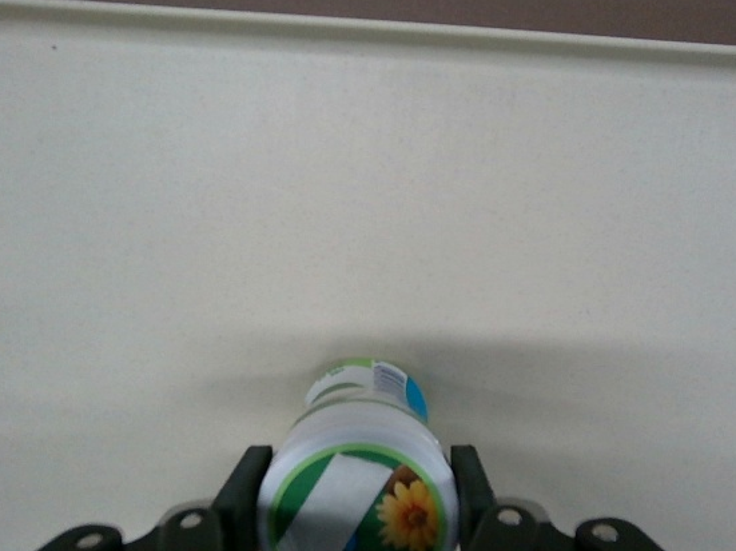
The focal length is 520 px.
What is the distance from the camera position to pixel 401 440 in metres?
0.13

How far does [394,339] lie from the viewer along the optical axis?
214 millimetres

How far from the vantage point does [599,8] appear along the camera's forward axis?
205mm

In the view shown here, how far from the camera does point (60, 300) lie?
8.46 inches

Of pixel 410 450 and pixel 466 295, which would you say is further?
pixel 466 295

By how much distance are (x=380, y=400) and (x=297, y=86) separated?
130 millimetres

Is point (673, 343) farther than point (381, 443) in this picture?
Yes

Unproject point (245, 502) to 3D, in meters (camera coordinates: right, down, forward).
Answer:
(-0.028, 0.053, 0.119)

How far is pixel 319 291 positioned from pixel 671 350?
15.2cm

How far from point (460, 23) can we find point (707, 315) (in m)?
0.16

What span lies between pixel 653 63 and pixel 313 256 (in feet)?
0.53

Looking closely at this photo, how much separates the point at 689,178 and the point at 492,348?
0.11 m

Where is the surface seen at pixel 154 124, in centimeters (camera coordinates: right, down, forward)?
(-8.5, -6.0, 21.0)

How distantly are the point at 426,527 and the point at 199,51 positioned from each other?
0.19m

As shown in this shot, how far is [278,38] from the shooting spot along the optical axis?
0.21 m

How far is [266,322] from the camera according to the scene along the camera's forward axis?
214 millimetres

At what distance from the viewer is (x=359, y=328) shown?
0.702ft

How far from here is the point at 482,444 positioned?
0.22 m

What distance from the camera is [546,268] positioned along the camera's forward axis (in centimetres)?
21.1

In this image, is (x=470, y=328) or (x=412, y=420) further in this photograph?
(x=470, y=328)

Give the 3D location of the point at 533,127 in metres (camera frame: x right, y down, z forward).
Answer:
(0.068, -0.061, 0.208)
